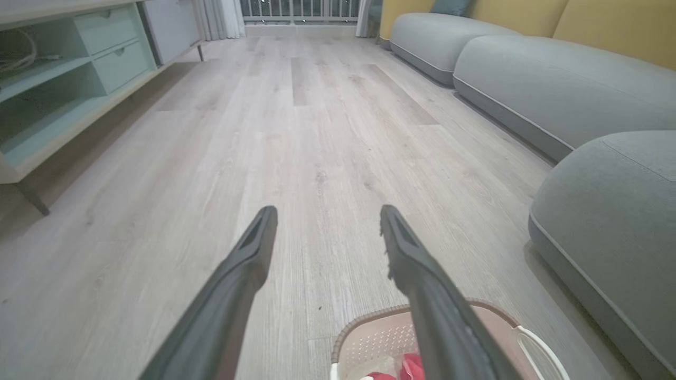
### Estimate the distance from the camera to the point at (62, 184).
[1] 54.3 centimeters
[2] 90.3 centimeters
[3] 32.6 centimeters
2

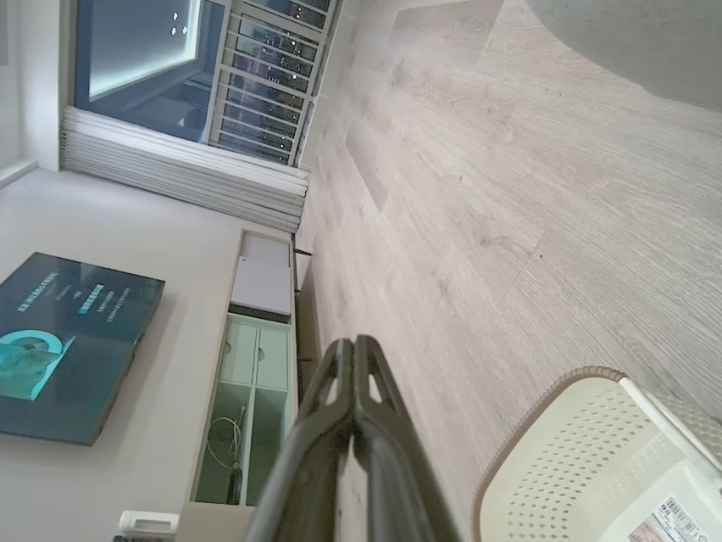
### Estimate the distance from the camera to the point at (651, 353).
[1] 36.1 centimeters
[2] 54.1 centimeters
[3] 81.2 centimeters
2

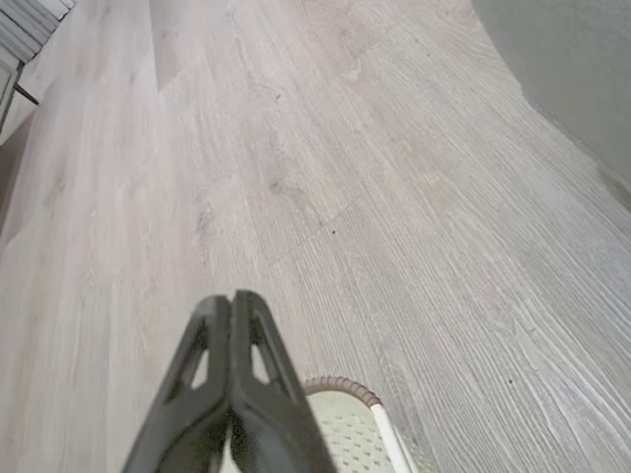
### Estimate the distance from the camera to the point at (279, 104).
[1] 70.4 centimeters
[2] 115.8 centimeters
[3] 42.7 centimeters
2

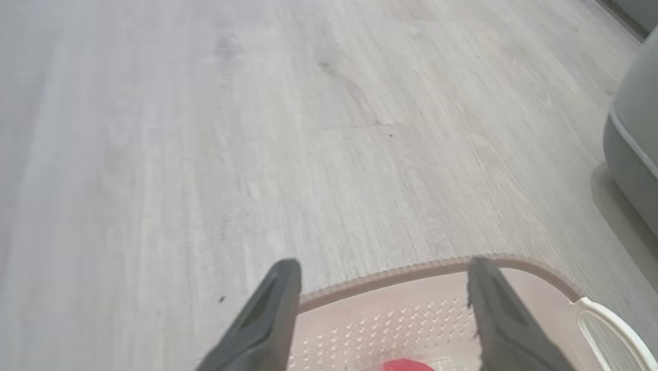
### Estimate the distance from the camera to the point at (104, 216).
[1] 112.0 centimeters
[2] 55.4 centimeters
2

